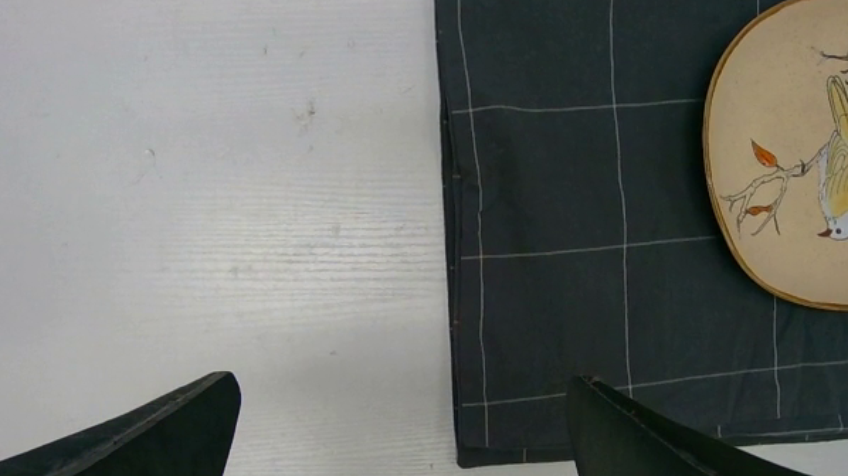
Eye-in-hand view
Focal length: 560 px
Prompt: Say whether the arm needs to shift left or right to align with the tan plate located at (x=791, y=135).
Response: right

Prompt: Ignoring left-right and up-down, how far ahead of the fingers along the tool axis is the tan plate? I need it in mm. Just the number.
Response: 231

